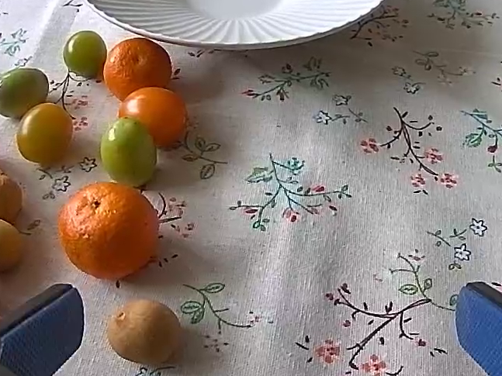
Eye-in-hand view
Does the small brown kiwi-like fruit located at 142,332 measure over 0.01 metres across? Yes
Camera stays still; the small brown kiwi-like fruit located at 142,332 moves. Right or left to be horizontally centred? Right
